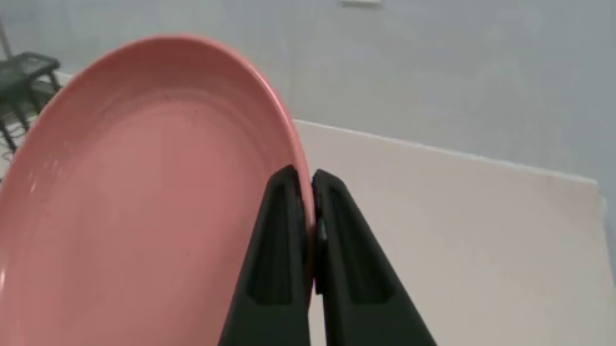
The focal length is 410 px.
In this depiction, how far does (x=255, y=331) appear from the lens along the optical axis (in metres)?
0.069

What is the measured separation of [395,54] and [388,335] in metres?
0.821

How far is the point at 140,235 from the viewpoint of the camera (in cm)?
16.0

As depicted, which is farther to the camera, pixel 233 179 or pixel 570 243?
pixel 570 243

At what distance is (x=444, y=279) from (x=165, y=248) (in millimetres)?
436

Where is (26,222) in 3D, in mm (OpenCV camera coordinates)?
(-128, 22, 173)

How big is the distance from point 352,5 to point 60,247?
2.524ft

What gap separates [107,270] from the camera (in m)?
0.161

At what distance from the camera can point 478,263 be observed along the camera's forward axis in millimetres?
540

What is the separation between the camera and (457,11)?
2.469 ft

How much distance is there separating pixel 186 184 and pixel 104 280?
5.5 cm

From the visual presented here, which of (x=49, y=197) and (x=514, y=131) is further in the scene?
(x=514, y=131)

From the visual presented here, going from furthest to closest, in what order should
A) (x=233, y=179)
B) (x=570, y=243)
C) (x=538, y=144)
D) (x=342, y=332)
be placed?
1. (x=538, y=144)
2. (x=570, y=243)
3. (x=233, y=179)
4. (x=342, y=332)

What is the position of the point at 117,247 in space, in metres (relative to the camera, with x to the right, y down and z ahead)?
(-0.079, 0.031, 0.162)

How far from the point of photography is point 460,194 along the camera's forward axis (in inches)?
26.68

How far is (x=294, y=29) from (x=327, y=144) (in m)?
0.275

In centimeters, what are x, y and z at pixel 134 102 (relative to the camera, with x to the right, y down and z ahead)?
(-7.4, -3.0, 16.9)

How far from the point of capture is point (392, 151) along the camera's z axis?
796mm

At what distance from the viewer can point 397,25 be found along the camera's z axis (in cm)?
80.8

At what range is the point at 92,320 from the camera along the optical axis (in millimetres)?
156

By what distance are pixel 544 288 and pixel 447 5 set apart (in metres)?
0.505

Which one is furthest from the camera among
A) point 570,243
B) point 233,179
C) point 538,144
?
point 538,144

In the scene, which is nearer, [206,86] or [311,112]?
[206,86]
